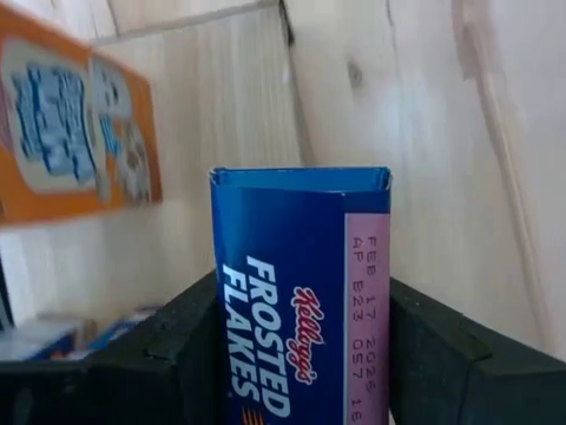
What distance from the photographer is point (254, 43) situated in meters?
0.204

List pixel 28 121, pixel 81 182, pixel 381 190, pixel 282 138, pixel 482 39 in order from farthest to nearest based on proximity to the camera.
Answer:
pixel 482 39, pixel 282 138, pixel 81 182, pixel 28 121, pixel 381 190

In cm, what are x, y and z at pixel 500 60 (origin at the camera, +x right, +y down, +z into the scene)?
(12.8, -9.0, 23.3)

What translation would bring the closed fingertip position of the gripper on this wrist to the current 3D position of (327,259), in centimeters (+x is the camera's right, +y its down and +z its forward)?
(0.5, -1.1, -3.6)

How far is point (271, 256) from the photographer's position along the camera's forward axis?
0.075m

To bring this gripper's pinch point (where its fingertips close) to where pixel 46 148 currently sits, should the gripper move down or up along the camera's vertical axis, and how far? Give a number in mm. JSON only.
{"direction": "up", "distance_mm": 43}

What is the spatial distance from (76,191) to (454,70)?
0.721ft

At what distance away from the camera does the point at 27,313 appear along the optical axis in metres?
0.233

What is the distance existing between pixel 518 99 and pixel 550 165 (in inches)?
1.72

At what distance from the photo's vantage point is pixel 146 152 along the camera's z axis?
20.1 centimetres

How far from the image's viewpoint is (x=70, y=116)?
0.142m

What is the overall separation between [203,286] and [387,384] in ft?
0.151

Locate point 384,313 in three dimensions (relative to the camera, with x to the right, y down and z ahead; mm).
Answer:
(21, 21, 79)

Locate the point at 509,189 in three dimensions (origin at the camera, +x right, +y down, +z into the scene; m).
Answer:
(0.138, -0.014, 0.239)

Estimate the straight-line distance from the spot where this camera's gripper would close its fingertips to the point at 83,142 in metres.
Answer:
0.104

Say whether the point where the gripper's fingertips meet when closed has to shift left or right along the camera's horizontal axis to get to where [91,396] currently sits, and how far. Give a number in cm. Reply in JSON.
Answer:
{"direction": "left", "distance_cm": 2.2}

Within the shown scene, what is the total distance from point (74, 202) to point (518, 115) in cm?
24.4

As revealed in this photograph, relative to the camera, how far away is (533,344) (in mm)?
246

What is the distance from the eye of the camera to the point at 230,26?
0.204 m

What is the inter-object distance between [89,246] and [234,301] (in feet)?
0.599

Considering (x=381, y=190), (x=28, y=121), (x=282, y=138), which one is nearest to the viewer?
(x=381, y=190)

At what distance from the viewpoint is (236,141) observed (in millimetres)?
210

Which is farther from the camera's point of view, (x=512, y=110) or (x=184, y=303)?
(x=512, y=110)

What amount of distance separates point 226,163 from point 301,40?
0.319ft

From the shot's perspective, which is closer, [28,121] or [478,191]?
[28,121]

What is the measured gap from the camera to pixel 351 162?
247mm
